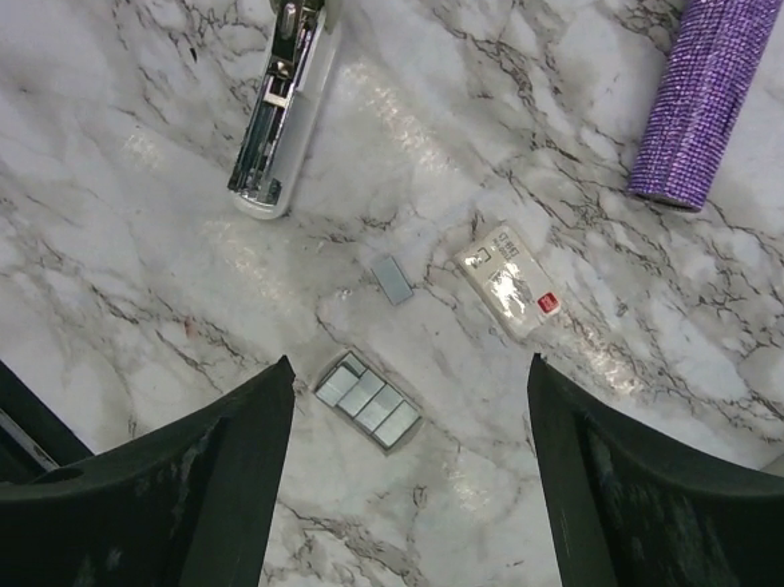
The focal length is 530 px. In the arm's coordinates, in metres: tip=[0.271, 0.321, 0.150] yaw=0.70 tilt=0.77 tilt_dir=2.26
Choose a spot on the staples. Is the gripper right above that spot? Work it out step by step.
Staples: at (391, 278)
Where the gripper would land: (416, 315)
Gap right in the image ≈ -0.013 m
Gap up in the image ≈ 0.020 m
Image right, in the arm's axes = (cos(yaw), sin(yaw)) = (cos(0.70), sin(0.70)) = (0.765, 0.644)
Image up, in the arm's axes = (-sin(yaw), cos(yaw)) = (-0.644, 0.765)
Move = gap right × image right + gap up × image up = -0.013 × (0.765, 0.644) + 0.020 × (-0.644, 0.765) = (-0.023, 0.007) m
New position = tip + move = (0.271, 0.321) + (-0.023, 0.007) = (0.248, 0.328) m
Distance to move = √((-0.023)² + 0.007²) = 0.024 m
Lined up (within 0.02 m)? 0.024 ≥ 0.02, so no
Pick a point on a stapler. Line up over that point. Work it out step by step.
Stapler: at (282, 100)
Where the gripper would land: (416, 315)
Gap right in the image ≈ -0.059 m
Gap up in the image ≈ 0.102 m
Image right, in the arm's axes = (cos(yaw), sin(yaw)) = (cos(0.70), sin(0.70)) = (0.765, 0.644)
Image up, in the arm's axes = (-sin(yaw), cos(yaw)) = (-0.644, 0.765)
Move = gap right × image right + gap up × image up = -0.059 × (0.765, 0.644) + 0.102 × (-0.644, 0.765) = (-0.111, 0.040) m
New position = tip + move = (0.271, 0.321) + (-0.111, 0.040) = (0.160, 0.361) m
Distance to move = √((-0.111)² + 0.040²) = 0.118 m
Lined up already (within 0.02 m)? 0.118 ≥ 0.02, so no
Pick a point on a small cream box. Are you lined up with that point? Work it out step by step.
Small cream box: at (507, 278)
Where the gripper would land: (416, 315)
Gap right in the image ≈ 0.045 m
Gap up in the image ≈ 0.019 m
Image right, in the arm's axes = (cos(yaw), sin(yaw)) = (cos(0.70), sin(0.70)) = (0.765, 0.644)
Image up, in the arm's axes = (-sin(yaw), cos(yaw)) = (-0.644, 0.765)
Move = gap right × image right + gap up × image up = 0.045 × (0.765, 0.644) + 0.019 × (-0.644, 0.765) = (0.022, 0.044) m
New position = tip + move = (0.271, 0.321) + (0.022, 0.044) = (0.293, 0.365) m
Distance to move = √(0.022² + 0.044²) = 0.049 m
Lined up (within 0.02 m)? 0.049 ≥ 0.02, so no
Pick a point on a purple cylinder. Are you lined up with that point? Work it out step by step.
Purple cylinder: at (703, 88)
Where the gripper would land: (416, 315)
Gap right in the image ≈ 0.129 m
Gap up in the image ≈ 0.105 m
Image right, in the arm's axes = (cos(yaw), sin(yaw)) = (cos(0.70), sin(0.70)) = (0.765, 0.644)
Image up, in the arm's axes = (-sin(yaw), cos(yaw)) = (-0.644, 0.765)
Move = gap right × image right + gap up × image up = 0.129 × (0.765, 0.644) + 0.105 × (-0.644, 0.765) = (0.031, 0.163) m
New position = tip + move = (0.271, 0.321) + (0.031, 0.163) = (0.302, 0.484) m
Distance to move = √(0.031² + 0.163²) = 0.166 m
Lined up (within 0.02 m)? 0.166 ≥ 0.02, so no
